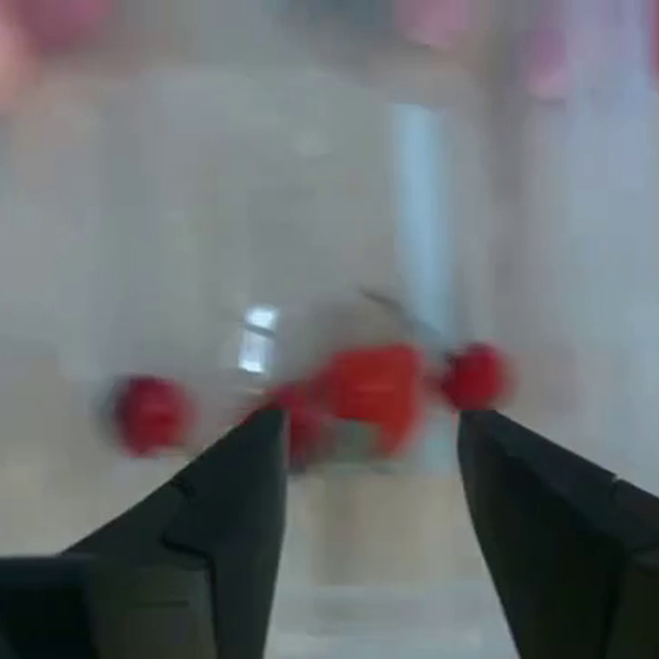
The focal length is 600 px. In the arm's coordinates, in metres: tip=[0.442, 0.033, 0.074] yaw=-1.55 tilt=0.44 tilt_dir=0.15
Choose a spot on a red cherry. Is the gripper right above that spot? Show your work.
Red cherry: pixel (154, 410)
Going straight down, the gripper lands at: (380, 411)
Error right in the image ≈ -0.070 m
Error up in the image ≈ -0.001 m
Image right, in the arm's axes = (cos(yaw), sin(yaw)) = (cos(-1.55), sin(-1.55)) = (0.021, -1.000)
Image up, in the arm's axes = (-sin(yaw), cos(yaw)) = (1.000, 0.021)
Move = error right × image right + error up × image up = -0.070 × (0.021, -1.000) + (-0.001) × (1.000, 0.021) = (-0.002, 0.070) m
New position = tip + move = (0.442, 0.033) + (-0.002, 0.070) = (0.440, 0.103) m
Length of the move = √((-0.002)² + 0.070²) = 0.070 m
Lined up (within 0.02 m)? 0.070 ≥ 0.02, so no
